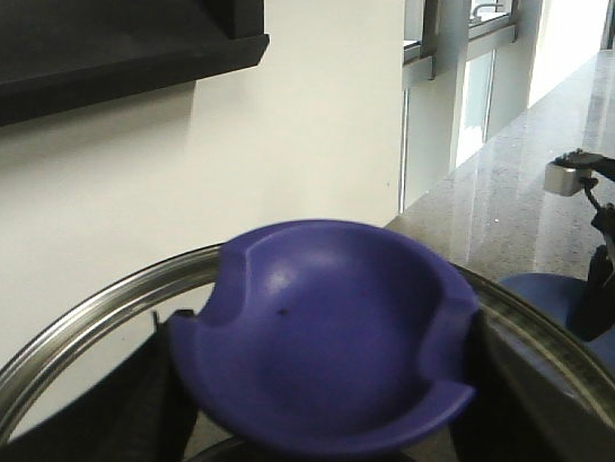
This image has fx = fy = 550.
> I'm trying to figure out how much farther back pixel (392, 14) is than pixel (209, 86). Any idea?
8.5 inches
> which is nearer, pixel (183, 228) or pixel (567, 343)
pixel (567, 343)
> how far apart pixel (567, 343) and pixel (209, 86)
14.7 inches
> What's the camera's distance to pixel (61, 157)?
14.7 inches
